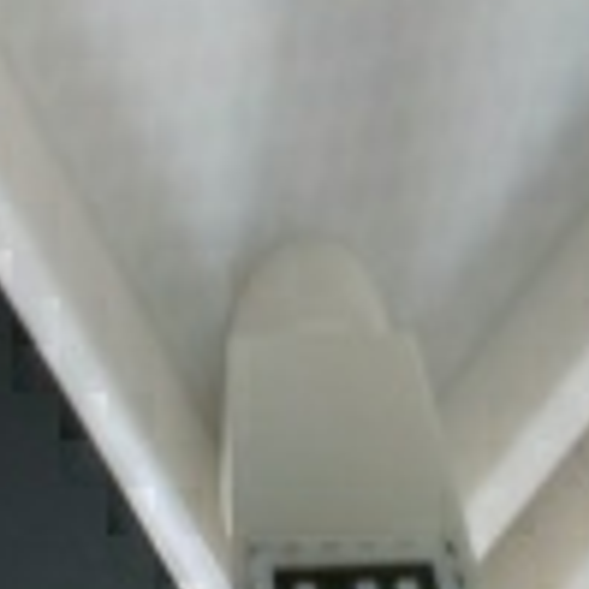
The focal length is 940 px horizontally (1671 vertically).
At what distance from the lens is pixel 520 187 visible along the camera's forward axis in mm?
177

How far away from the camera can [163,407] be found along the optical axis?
6.72 inches

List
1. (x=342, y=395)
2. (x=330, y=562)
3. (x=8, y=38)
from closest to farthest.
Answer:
(x=330, y=562)
(x=342, y=395)
(x=8, y=38)

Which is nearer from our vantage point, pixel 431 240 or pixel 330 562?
pixel 330 562

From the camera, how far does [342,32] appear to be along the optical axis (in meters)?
0.17

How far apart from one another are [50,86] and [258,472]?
0.06 m

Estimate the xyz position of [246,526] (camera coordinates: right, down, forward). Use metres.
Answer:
(-0.006, 0.017, 0.122)

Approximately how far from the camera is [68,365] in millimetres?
154

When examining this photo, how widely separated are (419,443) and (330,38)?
53 mm

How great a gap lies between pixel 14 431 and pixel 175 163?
4.5cm

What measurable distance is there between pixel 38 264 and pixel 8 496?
0.149ft

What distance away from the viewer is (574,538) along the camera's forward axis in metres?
0.17

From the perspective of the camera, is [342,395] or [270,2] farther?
[270,2]

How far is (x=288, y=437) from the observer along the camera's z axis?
5.36 inches

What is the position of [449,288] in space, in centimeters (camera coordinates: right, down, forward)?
(3.0, -0.1, 18.0)

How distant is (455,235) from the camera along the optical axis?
0.585ft

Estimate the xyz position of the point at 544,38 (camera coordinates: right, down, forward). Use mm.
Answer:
(45, -26, 172)

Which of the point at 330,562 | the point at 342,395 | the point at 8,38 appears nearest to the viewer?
the point at 330,562

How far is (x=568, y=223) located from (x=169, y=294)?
0.250ft

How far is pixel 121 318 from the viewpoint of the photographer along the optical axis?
17.2 centimetres

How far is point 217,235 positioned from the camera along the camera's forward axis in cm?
17.5

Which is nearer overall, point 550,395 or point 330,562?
point 330,562

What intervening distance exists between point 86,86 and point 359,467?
2.71 inches
